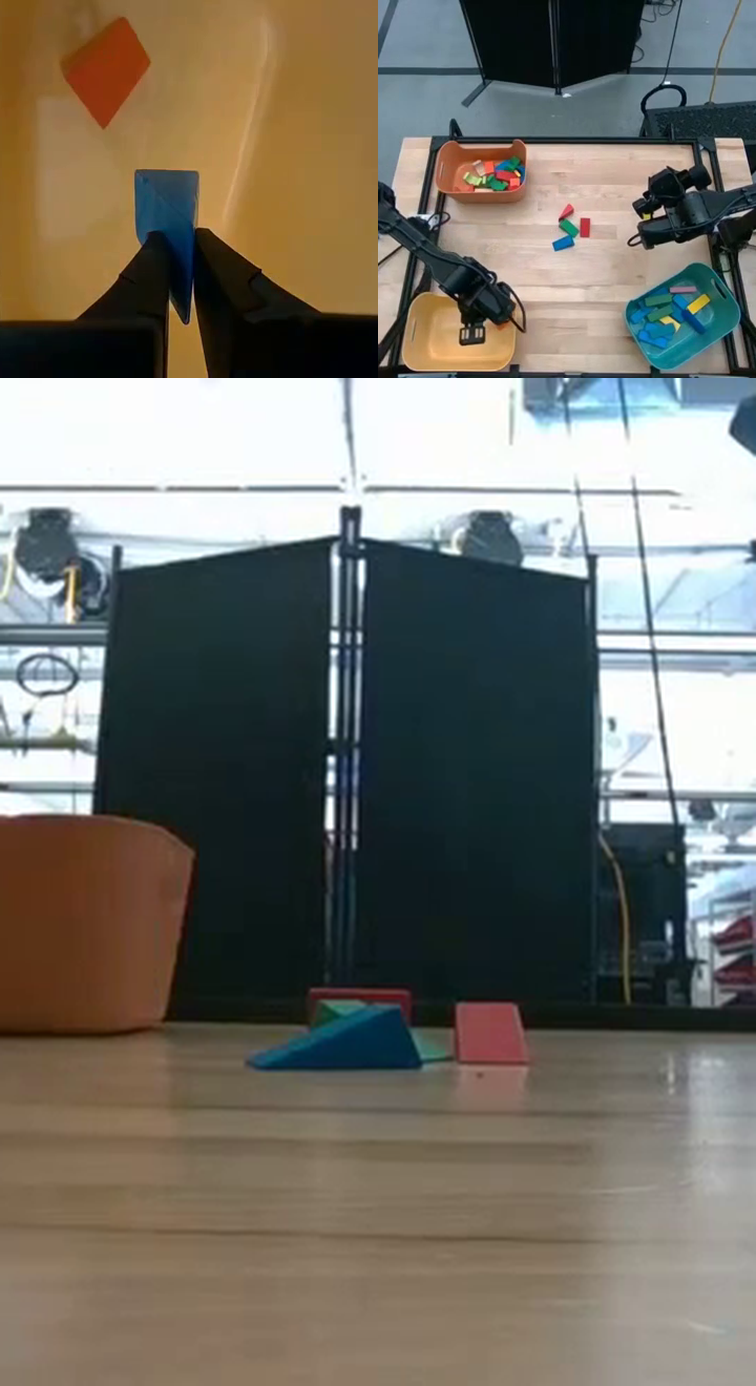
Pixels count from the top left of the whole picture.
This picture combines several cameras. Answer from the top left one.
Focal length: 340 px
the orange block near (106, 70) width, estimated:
1.8 in
